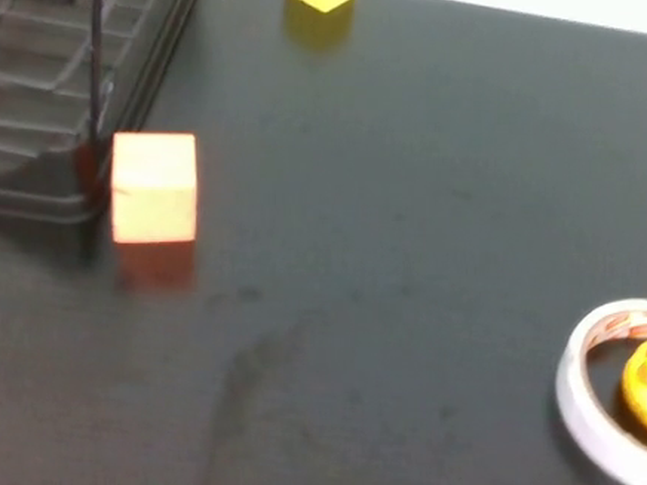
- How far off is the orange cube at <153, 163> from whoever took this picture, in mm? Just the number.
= 410
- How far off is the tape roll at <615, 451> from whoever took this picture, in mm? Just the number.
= 365
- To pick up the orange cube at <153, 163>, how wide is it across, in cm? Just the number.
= 3.7
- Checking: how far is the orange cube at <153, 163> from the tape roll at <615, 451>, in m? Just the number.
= 0.235
